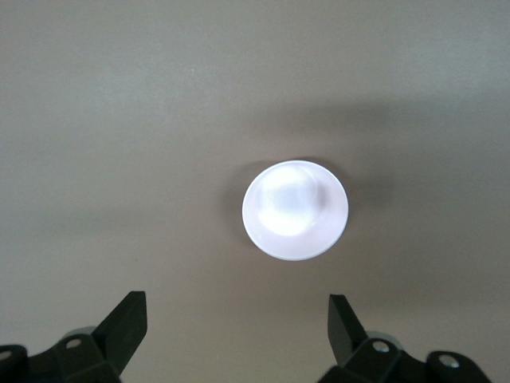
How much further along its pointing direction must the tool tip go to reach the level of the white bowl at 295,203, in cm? 22.6 centimeters.
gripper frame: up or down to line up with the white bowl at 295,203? Move up.
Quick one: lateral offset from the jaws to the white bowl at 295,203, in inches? Approximately 2.2 inches right.
